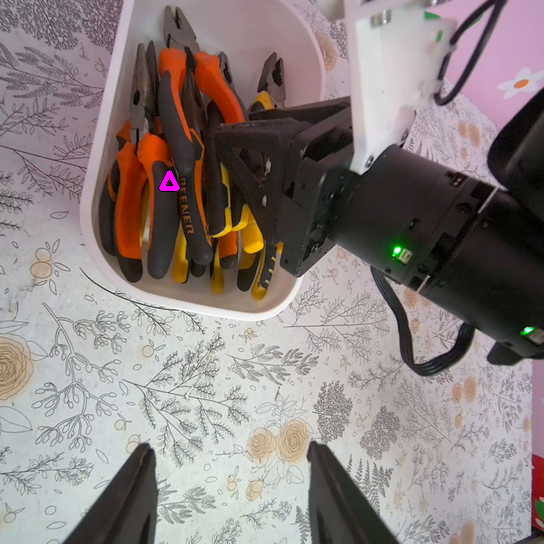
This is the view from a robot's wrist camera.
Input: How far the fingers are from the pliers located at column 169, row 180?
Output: ~15.5 centimetres
